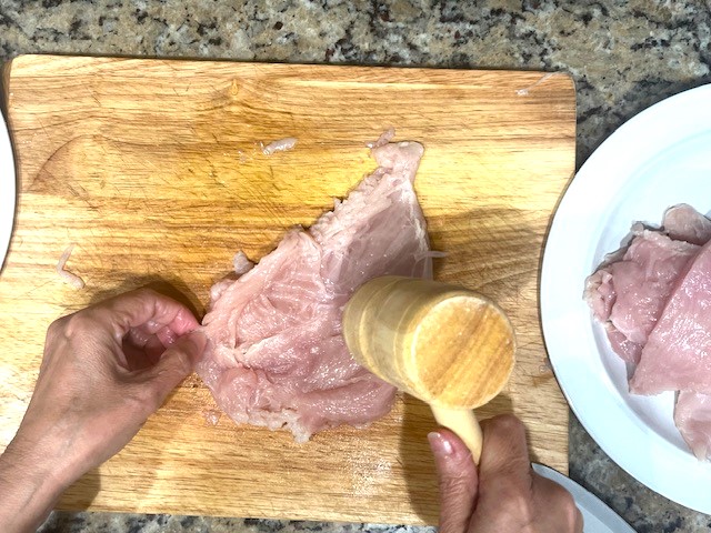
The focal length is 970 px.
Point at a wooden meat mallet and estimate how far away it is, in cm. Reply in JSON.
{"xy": [432, 347], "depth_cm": 52.7}
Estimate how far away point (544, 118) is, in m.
0.712
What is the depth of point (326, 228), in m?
0.712
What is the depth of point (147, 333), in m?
0.722
